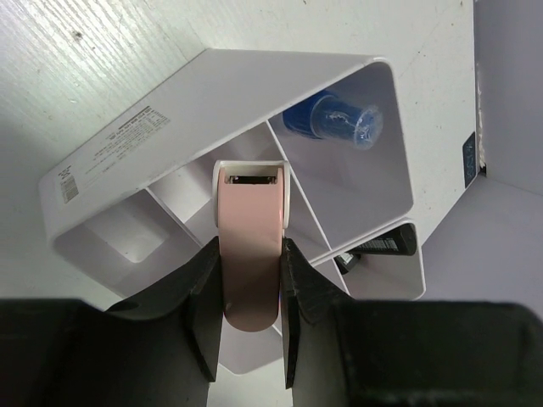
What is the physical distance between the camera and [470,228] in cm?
59.1

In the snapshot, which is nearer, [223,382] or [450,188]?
[223,382]

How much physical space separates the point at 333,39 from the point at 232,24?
0.322 feet

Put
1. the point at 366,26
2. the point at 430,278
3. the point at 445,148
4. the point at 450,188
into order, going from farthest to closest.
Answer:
the point at 430,278
the point at 450,188
the point at 445,148
the point at 366,26

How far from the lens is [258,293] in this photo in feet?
0.406

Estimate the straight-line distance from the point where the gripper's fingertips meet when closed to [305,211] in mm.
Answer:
35

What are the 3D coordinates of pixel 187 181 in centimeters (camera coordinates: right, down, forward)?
(-5.7, -1.9, 24.3)

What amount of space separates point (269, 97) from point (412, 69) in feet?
0.945

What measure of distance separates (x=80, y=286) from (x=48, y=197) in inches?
3.59

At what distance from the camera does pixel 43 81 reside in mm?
173

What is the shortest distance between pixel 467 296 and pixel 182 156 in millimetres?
562

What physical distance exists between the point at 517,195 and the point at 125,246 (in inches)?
25.67

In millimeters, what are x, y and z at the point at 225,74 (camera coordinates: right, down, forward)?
(-21, -69, 172)

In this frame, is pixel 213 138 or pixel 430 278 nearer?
pixel 213 138

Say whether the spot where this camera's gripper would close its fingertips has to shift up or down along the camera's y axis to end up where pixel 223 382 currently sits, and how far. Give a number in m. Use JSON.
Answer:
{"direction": "down", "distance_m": 0.183}

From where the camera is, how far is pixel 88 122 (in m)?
0.192

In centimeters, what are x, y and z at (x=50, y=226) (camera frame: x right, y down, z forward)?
(-9.3, 0.9, 14.2)

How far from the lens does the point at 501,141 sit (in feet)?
1.780

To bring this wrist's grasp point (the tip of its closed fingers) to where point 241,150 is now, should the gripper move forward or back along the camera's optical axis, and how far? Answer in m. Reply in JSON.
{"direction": "forward", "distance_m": 0.031}

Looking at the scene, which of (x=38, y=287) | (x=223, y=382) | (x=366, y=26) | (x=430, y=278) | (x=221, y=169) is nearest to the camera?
(x=221, y=169)

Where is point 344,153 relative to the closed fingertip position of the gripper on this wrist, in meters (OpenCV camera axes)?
(0.051, -0.047, 0.041)

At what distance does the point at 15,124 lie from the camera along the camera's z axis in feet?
0.567

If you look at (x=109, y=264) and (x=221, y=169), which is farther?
(x=109, y=264)

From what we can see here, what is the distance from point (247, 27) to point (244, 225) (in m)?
0.170

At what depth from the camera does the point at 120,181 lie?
14.1 cm

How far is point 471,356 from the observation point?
0.031 m

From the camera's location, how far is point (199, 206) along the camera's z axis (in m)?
0.258
